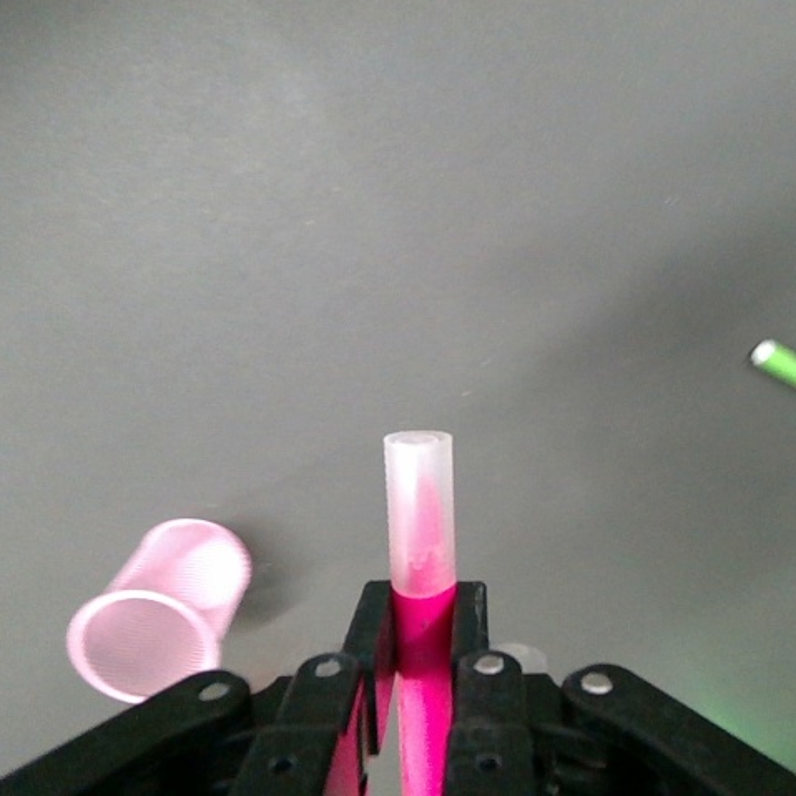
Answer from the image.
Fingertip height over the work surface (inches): 12.0
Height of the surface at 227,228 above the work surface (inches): 0.0
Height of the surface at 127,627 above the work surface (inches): 2.3
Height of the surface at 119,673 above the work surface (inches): 3.3
